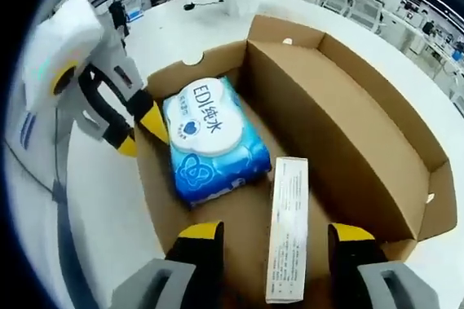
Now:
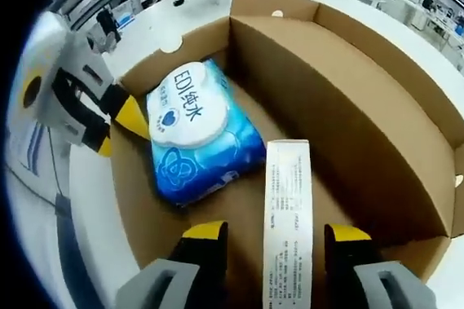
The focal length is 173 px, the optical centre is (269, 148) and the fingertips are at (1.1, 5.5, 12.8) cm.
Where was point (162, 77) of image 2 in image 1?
[181, 87]
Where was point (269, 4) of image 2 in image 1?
[281, 32]
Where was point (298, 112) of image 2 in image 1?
[299, 134]
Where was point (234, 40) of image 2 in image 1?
[248, 62]
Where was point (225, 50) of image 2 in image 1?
[238, 69]
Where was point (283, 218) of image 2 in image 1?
[285, 220]
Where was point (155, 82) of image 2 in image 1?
[174, 90]
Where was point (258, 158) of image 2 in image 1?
[263, 169]
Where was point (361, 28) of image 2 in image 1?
[360, 63]
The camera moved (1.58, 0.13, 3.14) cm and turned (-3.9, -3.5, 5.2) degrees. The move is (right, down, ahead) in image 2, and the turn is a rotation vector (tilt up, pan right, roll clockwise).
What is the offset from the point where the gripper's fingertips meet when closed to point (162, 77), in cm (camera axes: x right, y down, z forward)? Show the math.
Same point in image 1: (181, 87)
Lens distortion: too large to triangulate
Depth ≈ 16.5 cm
Right of the camera ≈ -12.9 cm
Down from the camera ≈ -8.5 cm
From the fingertips = (right, down, depth) − fingertips = (-12.9, -8.5, 16.5) − (1.1, 5.5, 12.8) = (-14.0, -14.0, 3.7) cm
Is that point where the fingertips would close? no
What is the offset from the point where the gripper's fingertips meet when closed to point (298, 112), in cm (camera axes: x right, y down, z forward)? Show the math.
Same point in image 1: (299, 134)
Lens distortion: small
With the camera's turn undone = (299, 134) rotated by (3.9, 3.5, -5.2) degrees = (308, 119)
Parallax in x = 308 − 298 = 10 px
Pixels from centre = 308 − 269 = 39 px
Depth = (focal length × move right − pixels from centre × move ahead) ÷ parallax = (173 × 1.58 − 39 × 3.14) ÷ 10 = (273.34 − 122.46) ÷ 10 = 150.88 ÷ 10 = 15.1 cm
Right of the camera ≈ 2.6 cm
Down from the camera ≈ -3.3 cm
From the fingertips = (right, down, depth) − fingertips = (2.6, -3.3, 15.1) − (1.1, 5.5, 12.8) = (1.5, -8.8, 2.3) cm
Is that point where the fingertips would close? no
